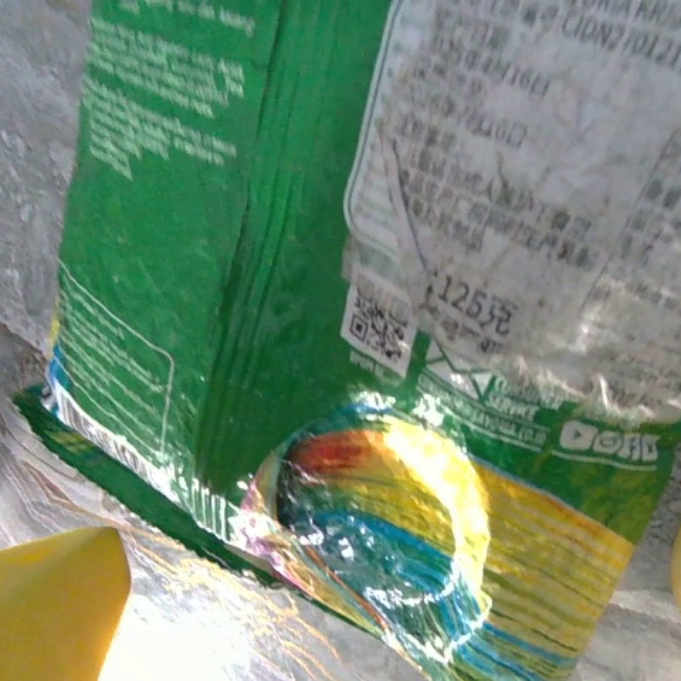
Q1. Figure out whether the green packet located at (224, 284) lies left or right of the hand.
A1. left

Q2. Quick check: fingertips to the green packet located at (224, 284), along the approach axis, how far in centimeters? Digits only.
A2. 0.7

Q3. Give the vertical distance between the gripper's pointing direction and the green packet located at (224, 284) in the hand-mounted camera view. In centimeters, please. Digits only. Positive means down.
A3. -4.5

